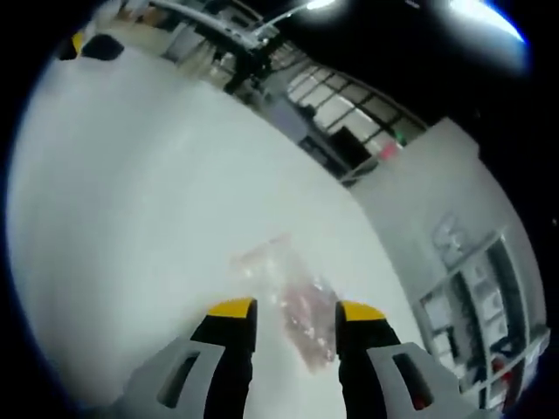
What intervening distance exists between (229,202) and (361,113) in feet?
13.537

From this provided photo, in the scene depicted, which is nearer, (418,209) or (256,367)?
(256,367)

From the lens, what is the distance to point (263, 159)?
0.299 metres

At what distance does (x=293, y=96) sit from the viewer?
434.8cm

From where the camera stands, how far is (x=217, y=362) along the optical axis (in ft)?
0.151

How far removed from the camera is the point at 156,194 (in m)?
0.111

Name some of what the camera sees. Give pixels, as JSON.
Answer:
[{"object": "white table", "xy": [131, 202]}, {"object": "clear resealable bag", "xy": [289, 301]}]

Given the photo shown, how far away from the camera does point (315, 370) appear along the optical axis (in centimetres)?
12.3

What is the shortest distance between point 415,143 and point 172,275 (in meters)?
2.985

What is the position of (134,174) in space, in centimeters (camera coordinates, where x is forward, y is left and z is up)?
(10.0, 11.9, 3.3)

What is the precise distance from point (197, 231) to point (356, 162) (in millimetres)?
2694

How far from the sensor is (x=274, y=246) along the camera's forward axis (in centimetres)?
19.0

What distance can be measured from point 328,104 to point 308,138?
2730mm

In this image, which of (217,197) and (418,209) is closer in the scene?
(217,197)

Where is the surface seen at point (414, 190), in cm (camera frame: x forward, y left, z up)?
(214.8, -170.2, 36.5)

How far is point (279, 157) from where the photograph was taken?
371mm

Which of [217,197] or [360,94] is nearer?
[217,197]

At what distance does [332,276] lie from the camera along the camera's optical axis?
0.816 ft
